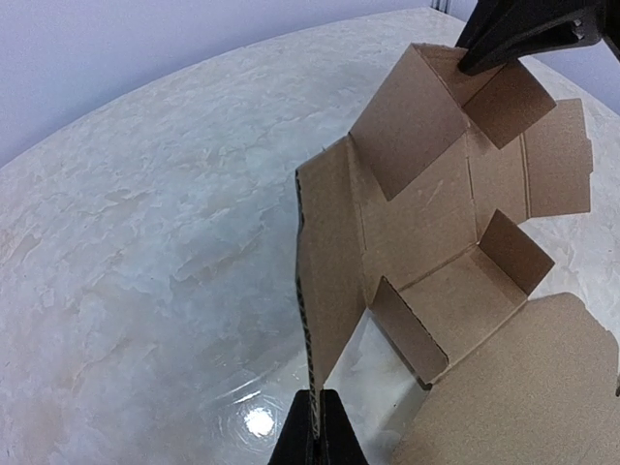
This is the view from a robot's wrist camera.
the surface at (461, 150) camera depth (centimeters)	19.6
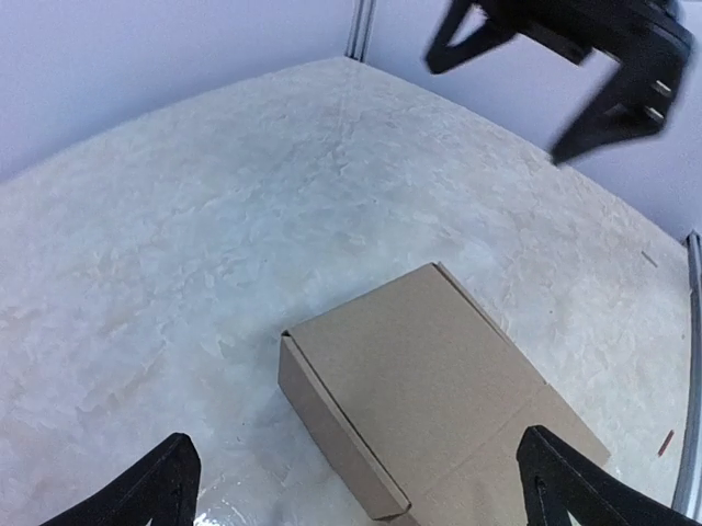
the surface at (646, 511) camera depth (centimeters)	4.7
